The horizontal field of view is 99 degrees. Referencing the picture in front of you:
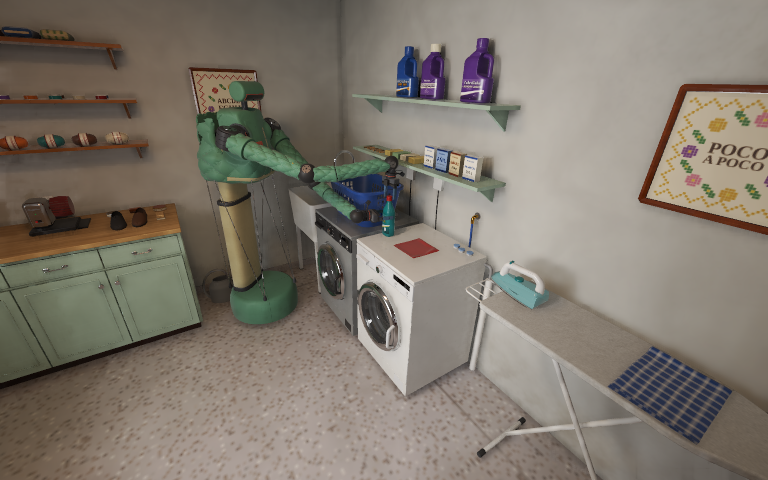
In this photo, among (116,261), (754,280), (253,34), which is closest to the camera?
(754,280)

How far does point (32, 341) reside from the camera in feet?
6.387

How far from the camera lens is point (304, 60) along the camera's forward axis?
272.1 centimetres

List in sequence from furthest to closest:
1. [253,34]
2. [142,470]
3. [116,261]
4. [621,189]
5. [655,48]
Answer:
[253,34] > [116,261] > [142,470] > [621,189] > [655,48]

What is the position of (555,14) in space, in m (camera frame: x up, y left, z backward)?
(0.937, -0.712, -1.359)

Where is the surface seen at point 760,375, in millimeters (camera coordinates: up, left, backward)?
(-446, -1238, -1076)

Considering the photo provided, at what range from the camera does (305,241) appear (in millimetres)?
3368

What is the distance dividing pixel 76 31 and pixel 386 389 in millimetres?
2893

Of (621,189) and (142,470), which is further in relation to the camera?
(142,470)

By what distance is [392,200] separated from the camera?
2.254m

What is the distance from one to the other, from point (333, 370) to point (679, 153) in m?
2.097

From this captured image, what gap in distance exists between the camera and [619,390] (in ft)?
3.463

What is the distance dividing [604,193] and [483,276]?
82.5cm

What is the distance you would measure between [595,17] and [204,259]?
3.067 meters

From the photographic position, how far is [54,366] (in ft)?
6.749

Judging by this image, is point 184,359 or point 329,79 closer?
point 184,359

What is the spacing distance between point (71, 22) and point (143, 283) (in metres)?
1.617

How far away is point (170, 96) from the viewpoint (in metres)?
2.329

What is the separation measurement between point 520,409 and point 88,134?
10.407 feet

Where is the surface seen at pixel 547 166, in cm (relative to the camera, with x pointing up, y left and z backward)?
(34.3, -76.3, -152.8)

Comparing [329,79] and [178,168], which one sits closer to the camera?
[178,168]

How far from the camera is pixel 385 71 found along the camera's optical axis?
94.34 inches

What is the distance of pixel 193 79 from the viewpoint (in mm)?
2348
